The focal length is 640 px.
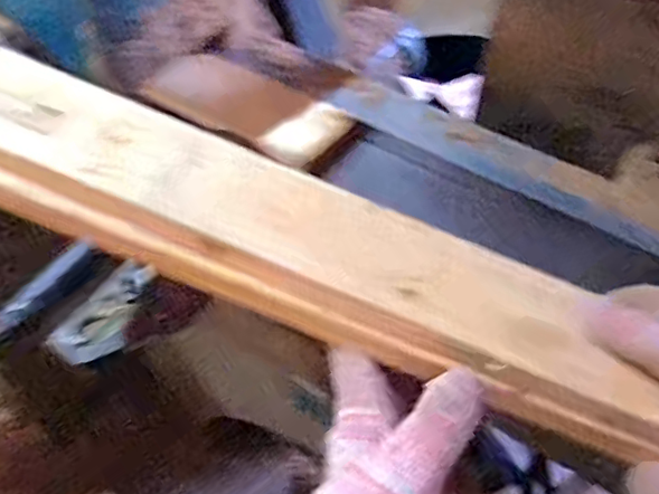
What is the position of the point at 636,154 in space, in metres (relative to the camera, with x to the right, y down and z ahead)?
(0.282, -0.085, 0.579)

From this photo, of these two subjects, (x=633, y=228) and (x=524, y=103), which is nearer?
(x=633, y=228)

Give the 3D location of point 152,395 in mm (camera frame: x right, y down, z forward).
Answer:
(-357, 298, 1323)

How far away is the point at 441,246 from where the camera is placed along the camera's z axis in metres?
0.396

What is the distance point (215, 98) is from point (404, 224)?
300 millimetres

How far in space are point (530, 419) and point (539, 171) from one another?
27.7cm

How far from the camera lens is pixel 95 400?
4.255 feet

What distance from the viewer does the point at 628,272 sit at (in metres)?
0.521

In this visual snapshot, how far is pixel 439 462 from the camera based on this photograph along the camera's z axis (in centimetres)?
31.4

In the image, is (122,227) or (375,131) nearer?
(122,227)

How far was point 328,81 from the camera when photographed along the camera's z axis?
2.166 ft

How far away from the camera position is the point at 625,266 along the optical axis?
0.521m

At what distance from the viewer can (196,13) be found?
0.607 m

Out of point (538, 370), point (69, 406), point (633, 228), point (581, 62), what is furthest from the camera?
point (69, 406)

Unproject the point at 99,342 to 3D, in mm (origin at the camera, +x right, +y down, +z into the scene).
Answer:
(-165, 68, 468)

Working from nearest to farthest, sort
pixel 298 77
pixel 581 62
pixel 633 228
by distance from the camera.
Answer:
pixel 633 228 → pixel 581 62 → pixel 298 77

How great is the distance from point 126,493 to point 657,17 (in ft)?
3.863

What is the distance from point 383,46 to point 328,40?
0.756ft

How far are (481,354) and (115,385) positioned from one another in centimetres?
111.1

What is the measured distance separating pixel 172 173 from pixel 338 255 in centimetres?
10.7

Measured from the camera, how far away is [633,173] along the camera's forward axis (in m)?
0.564

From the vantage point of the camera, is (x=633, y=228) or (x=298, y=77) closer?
(x=633, y=228)

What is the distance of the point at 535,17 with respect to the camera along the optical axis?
0.580m
